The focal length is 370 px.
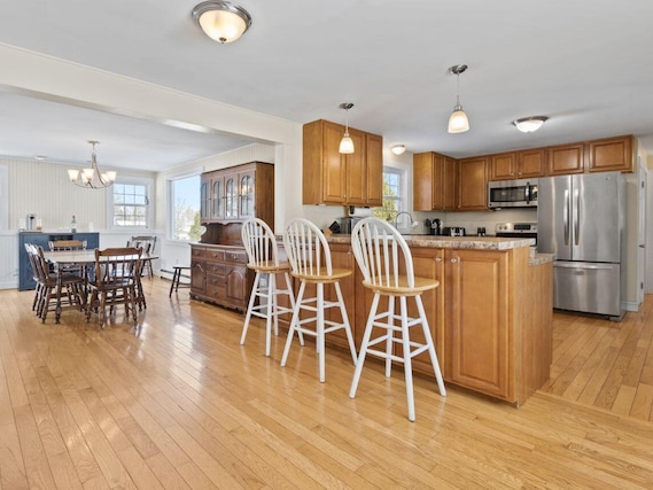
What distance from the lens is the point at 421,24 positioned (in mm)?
2222

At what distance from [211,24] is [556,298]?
16.4ft

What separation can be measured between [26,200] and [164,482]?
6.79 m

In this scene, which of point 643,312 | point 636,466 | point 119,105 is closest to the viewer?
point 636,466

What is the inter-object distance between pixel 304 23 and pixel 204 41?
69 centimetres

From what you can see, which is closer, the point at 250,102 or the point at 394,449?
the point at 394,449

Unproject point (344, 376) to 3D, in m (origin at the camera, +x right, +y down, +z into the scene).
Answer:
(0.13, 0.94, 2.62)

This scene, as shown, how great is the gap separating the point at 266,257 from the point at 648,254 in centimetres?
628

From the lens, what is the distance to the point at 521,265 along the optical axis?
2261 millimetres

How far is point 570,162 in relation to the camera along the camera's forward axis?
5.22 meters

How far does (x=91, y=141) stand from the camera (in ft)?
16.3

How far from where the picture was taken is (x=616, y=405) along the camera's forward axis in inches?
90.3

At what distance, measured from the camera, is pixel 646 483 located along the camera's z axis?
1596 millimetres

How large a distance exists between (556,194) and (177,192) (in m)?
6.53

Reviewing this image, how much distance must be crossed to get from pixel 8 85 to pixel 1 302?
4031 mm

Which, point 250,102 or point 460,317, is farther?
point 250,102

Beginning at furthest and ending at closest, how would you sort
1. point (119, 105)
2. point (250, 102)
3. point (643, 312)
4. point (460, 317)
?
point (643, 312) → point (250, 102) → point (119, 105) → point (460, 317)

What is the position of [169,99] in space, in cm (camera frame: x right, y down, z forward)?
(-138, -127, 314)

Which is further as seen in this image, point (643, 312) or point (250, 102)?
point (643, 312)

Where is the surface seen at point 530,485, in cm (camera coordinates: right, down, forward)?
(84, 100, 156)

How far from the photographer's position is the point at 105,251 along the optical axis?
152 inches

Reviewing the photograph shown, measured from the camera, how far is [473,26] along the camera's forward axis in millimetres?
2256

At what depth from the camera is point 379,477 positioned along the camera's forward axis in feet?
5.16
